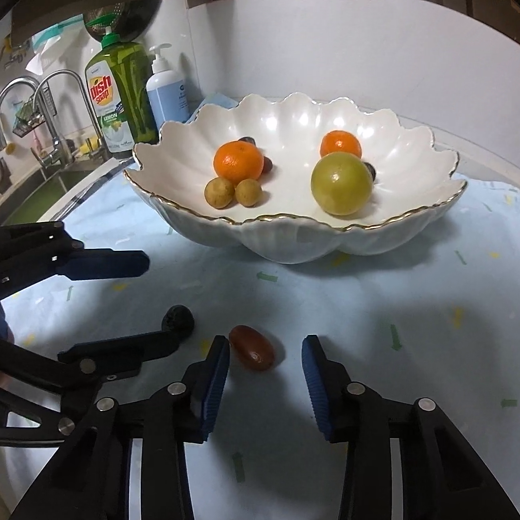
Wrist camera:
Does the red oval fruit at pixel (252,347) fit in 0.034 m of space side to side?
yes
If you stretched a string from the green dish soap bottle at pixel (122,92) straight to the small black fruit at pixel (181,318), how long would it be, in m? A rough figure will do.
The distance of the green dish soap bottle at pixel (122,92) from the small black fruit at pixel (181,318) is about 0.38 m.
